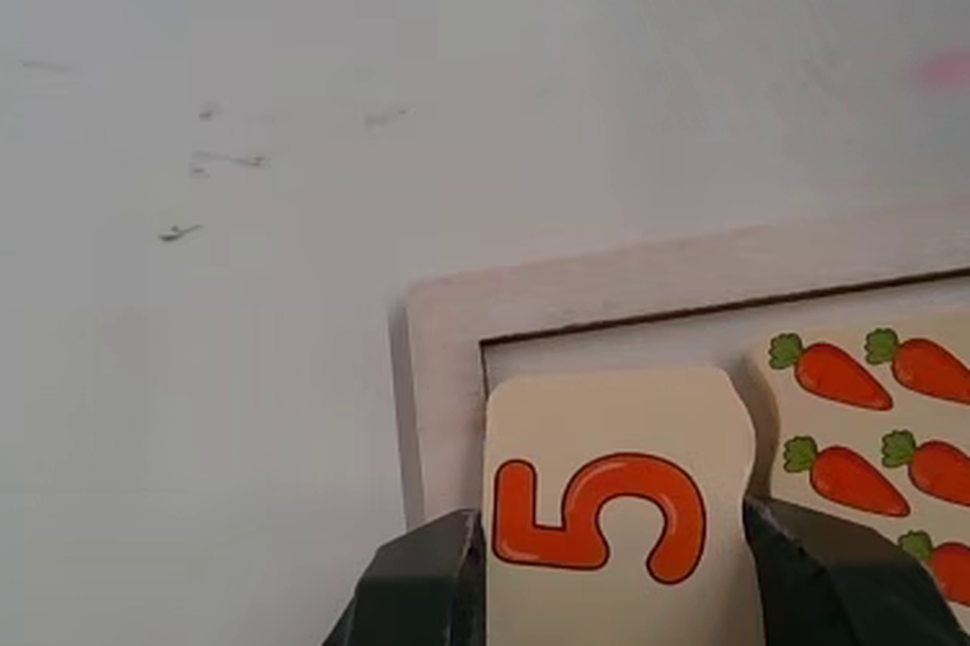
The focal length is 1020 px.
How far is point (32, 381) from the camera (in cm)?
12.3
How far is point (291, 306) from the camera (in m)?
0.121
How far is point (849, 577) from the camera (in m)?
0.079
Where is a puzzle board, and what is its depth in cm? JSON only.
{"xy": [459, 308], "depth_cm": 11.8}
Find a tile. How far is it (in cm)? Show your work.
Pixel: (619, 572)
Edge pixels: (488, 544), (744, 536)
Size in the image = √((744 − 488)² + (544 − 536)²) = 256 px
Physical size ≈ 2.5 cm
Distance from the camera = focal length × physical size ÷ size in the image = 1020 × 2.5 ÷ 256 = 10.0 cm
